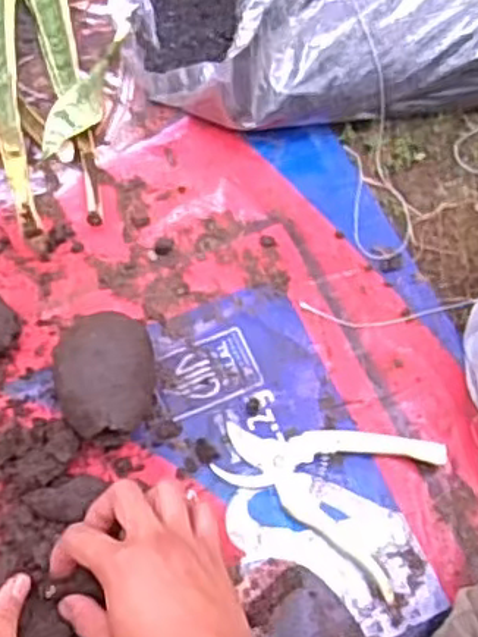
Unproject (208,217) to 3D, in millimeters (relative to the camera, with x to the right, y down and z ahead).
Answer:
(-26, -87, 711)

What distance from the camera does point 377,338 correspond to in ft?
2.194

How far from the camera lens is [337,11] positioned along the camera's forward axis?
684mm

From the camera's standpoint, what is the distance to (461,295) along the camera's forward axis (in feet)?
2.258

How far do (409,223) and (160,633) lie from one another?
15.35 inches

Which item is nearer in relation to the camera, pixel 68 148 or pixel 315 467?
pixel 315 467

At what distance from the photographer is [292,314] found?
676mm

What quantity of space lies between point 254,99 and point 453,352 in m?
0.264

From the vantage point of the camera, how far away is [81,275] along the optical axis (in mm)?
685

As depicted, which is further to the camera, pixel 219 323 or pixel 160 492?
pixel 219 323

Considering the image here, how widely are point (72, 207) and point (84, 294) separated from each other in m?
0.082

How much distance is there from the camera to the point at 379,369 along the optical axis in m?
0.657

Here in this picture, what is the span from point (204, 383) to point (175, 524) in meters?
0.133

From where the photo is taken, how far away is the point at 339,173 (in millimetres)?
731

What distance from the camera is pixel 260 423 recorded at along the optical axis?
641 millimetres

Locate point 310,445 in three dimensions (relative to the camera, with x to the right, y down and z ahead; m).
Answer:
(0.052, 0.092, 0.626)

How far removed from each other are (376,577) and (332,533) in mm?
41

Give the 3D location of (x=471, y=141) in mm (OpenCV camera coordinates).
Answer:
(213, -162, 750)

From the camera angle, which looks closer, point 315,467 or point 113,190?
point 315,467

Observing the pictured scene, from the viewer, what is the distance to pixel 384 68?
0.695 metres

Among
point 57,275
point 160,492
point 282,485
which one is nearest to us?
point 160,492

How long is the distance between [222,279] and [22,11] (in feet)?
1.206

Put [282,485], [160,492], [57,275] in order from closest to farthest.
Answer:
[160,492] → [282,485] → [57,275]
